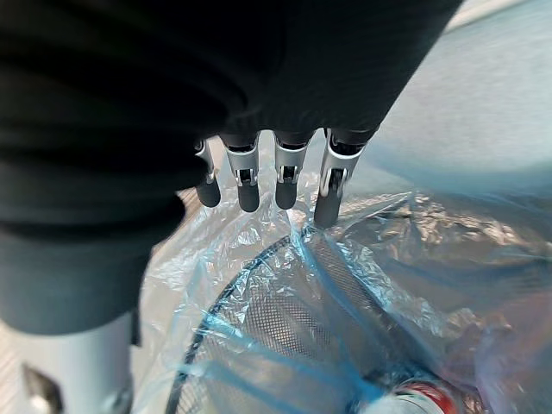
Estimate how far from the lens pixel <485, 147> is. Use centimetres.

20.5

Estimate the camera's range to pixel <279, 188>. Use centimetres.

17.4

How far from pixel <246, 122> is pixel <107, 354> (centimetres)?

7.7

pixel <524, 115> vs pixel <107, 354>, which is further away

pixel <524, 115>

